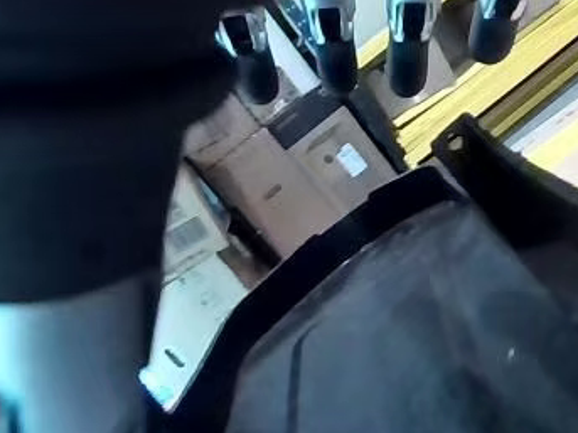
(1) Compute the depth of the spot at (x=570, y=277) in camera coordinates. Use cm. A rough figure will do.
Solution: 9
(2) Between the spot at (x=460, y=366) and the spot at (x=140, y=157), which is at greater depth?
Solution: spot at (x=460, y=366)
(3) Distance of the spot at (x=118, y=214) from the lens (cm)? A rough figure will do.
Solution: 7
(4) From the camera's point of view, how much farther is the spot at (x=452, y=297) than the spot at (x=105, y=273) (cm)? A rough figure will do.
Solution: 3
